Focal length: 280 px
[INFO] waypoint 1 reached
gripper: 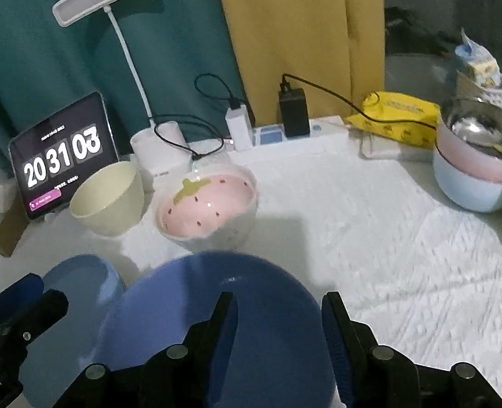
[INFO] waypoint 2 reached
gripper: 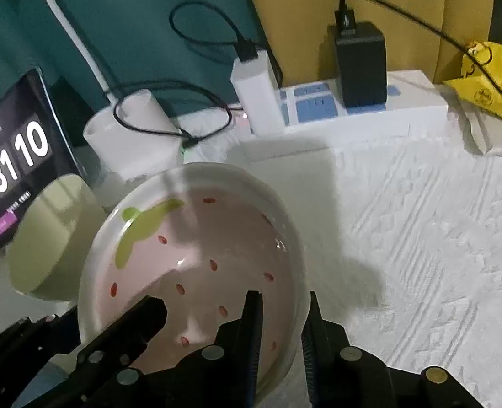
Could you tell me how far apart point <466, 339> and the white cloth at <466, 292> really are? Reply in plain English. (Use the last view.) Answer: In the real scene, point <466, 339> and the white cloth at <466, 292> are separated by 3.0 cm, point to point.
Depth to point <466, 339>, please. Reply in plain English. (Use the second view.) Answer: The estimated depth of point <466, 339> from the camera is 11.4 cm.
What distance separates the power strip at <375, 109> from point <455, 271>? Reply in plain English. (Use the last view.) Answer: The actual distance between the power strip at <375, 109> and point <455, 271> is close to 14.0 cm.
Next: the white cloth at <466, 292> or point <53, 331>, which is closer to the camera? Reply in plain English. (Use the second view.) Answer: Of the white cloth at <466, 292> and point <53, 331>, the shallower in depth is point <53, 331>.
